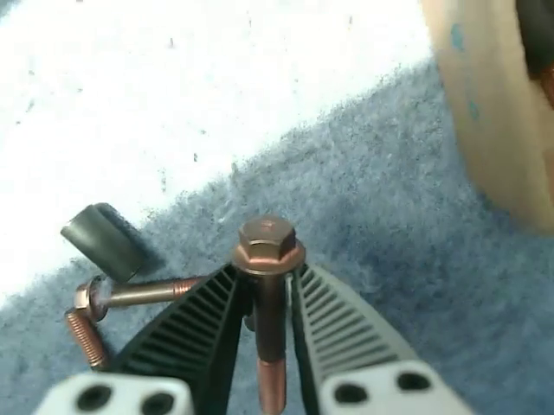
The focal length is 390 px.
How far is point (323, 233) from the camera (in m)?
0.173
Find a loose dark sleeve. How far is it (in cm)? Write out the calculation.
Pixel: (104, 239)
Edge pixels: (96, 264), (132, 225)
Apparent span = √((132 - 96)² + (264 - 225)²) = 53 px
True span ≈ 2.2 cm
Depth = focal length · true span / apparent span = 390 · 2.2 / 53 = 16.2 cm
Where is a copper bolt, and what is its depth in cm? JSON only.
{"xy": [269, 298], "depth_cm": 11.2}
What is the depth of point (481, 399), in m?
0.204
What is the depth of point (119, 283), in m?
0.182
